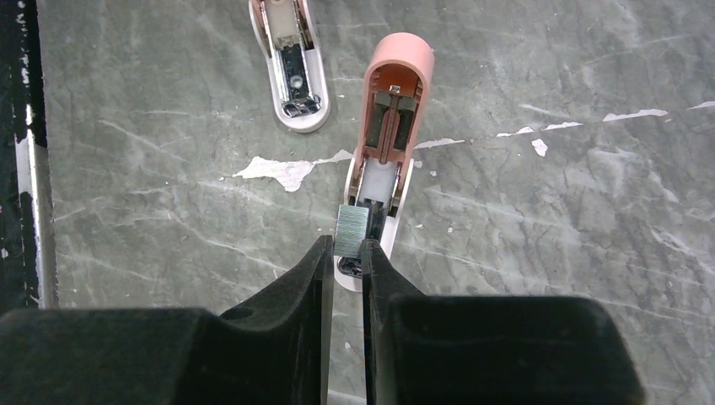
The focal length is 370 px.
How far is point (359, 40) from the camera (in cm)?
18.8
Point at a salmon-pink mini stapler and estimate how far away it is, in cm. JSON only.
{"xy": [398, 75], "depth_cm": 12.2}
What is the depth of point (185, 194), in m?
0.19
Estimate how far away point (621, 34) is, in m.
0.18
